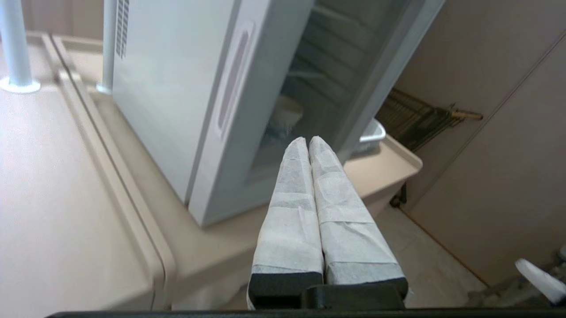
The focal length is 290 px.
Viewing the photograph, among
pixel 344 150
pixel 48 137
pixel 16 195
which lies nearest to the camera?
pixel 16 195

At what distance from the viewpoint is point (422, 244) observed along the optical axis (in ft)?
7.185

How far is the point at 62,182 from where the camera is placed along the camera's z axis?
1.405 ft

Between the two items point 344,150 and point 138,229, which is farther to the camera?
point 344,150

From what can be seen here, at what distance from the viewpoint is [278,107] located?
542 millimetres

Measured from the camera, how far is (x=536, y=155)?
1684mm

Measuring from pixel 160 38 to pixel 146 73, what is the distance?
0.259 feet

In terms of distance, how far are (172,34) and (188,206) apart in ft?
0.852

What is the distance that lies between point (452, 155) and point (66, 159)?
2.197m

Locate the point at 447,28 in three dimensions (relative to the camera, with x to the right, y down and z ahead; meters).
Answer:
(1.063, -0.873, 1.861)

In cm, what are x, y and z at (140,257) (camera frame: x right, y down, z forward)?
(-18.4, 12.2, 36.9)

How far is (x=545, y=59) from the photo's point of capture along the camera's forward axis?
1550 mm

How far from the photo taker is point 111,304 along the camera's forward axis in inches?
12.79

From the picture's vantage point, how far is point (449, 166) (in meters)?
2.061

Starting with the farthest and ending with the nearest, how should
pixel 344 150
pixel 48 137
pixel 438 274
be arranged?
pixel 438 274, pixel 344 150, pixel 48 137

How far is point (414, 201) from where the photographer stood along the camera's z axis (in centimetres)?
232.4

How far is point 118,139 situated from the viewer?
21.20 inches

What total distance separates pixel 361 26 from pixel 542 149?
5.794ft

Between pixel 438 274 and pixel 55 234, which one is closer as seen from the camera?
pixel 55 234

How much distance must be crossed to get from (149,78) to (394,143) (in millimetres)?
793

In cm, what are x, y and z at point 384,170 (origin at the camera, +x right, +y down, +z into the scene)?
(29.5, 2.4, 85.0)

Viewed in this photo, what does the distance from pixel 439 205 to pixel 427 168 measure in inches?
11.74

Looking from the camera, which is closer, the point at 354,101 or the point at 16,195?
the point at 16,195
